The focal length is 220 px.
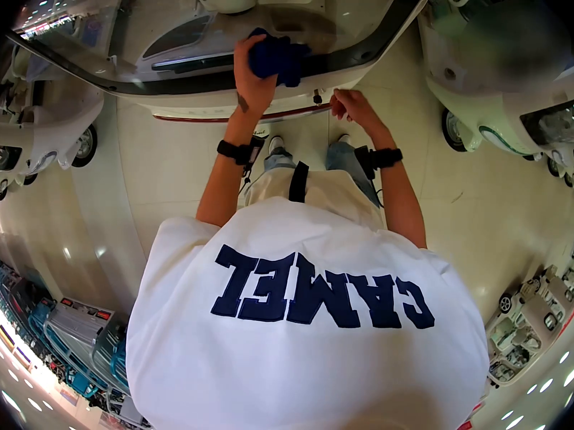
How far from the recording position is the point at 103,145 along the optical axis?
1.346 m

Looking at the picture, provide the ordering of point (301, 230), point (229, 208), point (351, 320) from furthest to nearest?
point (229, 208) → point (301, 230) → point (351, 320)

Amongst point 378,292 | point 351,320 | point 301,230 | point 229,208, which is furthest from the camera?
point 229,208

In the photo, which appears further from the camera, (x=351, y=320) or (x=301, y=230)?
(x=301, y=230)

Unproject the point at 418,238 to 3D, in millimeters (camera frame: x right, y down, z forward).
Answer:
(261, 46, 379)

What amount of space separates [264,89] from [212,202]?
211 millimetres

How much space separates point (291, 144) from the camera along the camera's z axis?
1468 mm

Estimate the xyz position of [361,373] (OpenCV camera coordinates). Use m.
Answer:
(0.063, 0.133, 0.142)

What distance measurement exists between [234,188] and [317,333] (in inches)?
11.34

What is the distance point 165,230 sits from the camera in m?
0.340

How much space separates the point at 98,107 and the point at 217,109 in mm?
1271

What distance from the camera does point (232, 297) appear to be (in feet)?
0.710

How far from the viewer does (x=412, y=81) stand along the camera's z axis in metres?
1.072

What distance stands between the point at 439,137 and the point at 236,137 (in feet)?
5.755

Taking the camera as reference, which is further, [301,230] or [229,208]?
[229,208]

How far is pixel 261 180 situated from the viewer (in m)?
0.501

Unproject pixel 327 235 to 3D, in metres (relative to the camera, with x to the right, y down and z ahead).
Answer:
(0.055, 0.028, 0.291)

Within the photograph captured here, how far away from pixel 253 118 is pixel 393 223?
0.330m

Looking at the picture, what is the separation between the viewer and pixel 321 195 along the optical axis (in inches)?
16.32

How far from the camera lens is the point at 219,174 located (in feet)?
1.193

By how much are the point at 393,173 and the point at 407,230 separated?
0.116m

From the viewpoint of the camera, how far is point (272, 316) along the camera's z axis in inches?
7.48
